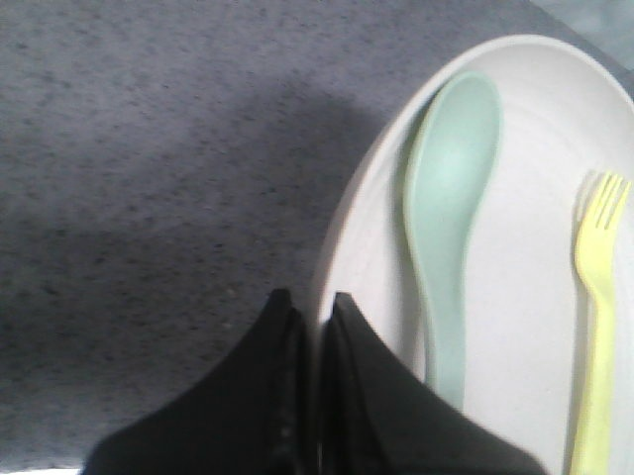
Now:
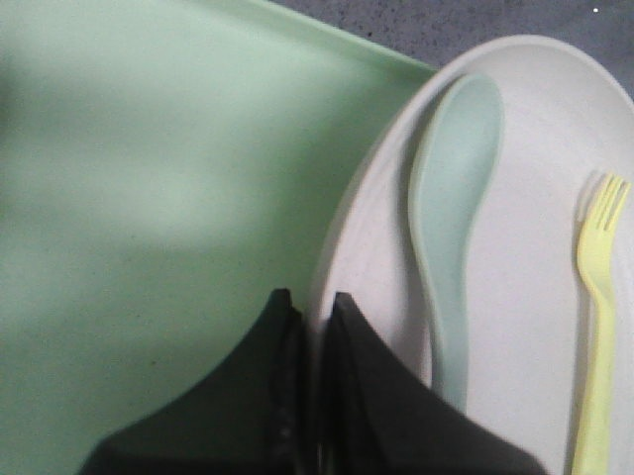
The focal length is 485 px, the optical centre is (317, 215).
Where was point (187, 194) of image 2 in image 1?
hidden
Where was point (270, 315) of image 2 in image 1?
on the gripper
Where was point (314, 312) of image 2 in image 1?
on the gripper
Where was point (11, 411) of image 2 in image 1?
hidden
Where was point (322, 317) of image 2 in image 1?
moved
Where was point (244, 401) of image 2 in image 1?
on the gripper
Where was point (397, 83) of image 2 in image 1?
hidden
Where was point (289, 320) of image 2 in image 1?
on the gripper
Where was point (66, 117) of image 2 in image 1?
hidden
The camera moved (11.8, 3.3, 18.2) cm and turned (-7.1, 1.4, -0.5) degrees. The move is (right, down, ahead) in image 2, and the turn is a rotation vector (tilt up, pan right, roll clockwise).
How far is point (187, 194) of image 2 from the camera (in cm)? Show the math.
Same point in image 1: hidden, so can't triangulate
Depth: about 15.9 cm
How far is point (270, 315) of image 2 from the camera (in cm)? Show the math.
Same point in image 1: it moves with the camera, so can't triangulate
Depth: about 10.6 cm
